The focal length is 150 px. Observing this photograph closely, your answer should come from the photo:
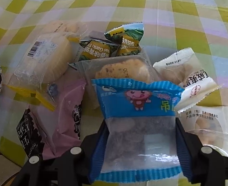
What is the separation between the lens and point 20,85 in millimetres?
164

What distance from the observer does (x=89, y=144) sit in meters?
0.087

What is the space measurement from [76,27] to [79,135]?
0.172 metres

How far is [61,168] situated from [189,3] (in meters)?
0.356

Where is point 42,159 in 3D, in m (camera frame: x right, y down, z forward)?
(-0.044, 0.039, 0.075)

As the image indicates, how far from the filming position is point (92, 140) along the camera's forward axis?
0.091 metres

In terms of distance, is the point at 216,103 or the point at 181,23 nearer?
the point at 216,103

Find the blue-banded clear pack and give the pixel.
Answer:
[139,117]

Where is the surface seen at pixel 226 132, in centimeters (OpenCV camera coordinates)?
(11.8, 4.5, 12.2)

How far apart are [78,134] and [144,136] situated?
0.244 ft

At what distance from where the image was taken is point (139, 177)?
9.4 cm

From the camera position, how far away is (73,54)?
18.1 centimetres

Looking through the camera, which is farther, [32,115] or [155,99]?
[32,115]

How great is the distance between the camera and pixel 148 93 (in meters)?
0.109

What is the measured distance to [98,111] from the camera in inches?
6.44

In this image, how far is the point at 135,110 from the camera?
10.7 centimetres

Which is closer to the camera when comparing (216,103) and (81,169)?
(81,169)

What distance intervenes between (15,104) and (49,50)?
0.094m

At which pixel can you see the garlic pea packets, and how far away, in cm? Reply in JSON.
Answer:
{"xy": [104, 48], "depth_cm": 18.2}
